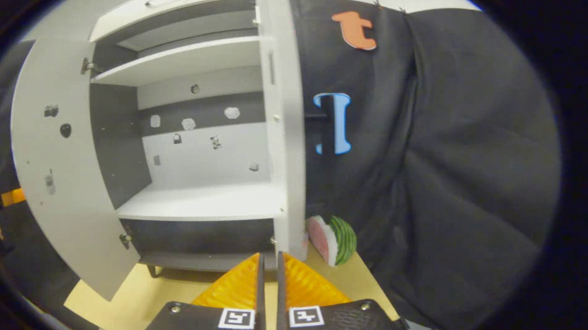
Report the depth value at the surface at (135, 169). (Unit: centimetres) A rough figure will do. about 42 centimetres
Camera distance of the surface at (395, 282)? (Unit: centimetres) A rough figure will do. about 70 centimetres
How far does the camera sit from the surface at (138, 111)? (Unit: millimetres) about 434 millimetres
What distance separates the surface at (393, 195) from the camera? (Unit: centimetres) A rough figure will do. about 71 centimetres
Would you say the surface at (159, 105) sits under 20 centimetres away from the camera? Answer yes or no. no
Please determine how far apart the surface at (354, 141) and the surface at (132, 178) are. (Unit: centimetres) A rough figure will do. about 69 centimetres
